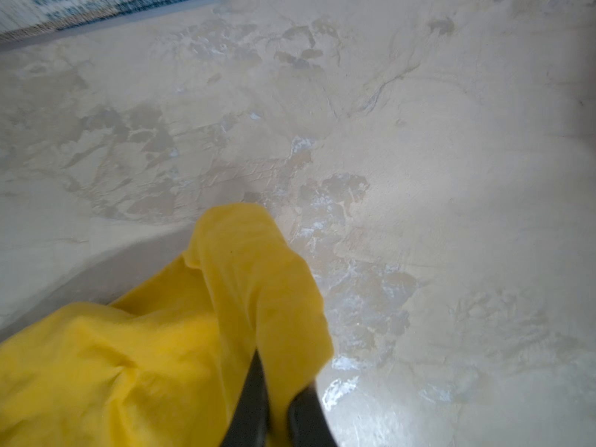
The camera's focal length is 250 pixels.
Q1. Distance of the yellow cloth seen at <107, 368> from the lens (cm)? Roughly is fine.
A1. Depth: 17 cm.

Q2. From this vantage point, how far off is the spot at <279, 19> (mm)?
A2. Roughly 226 mm.

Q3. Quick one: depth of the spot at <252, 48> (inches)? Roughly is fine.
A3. Maybe 9 in.

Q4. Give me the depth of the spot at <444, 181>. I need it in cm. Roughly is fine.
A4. Around 22 cm.

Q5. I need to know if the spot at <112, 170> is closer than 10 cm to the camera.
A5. no

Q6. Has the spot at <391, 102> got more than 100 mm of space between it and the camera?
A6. yes

